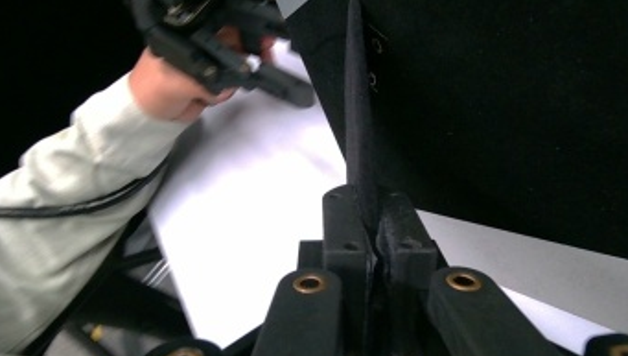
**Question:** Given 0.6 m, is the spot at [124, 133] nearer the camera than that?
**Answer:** yes

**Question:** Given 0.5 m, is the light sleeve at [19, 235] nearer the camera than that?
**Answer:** yes

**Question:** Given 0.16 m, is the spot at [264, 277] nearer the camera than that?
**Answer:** no

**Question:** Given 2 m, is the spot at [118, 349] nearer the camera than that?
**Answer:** yes

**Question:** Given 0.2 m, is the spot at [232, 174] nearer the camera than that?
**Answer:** no

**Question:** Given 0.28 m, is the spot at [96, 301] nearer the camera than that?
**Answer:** no

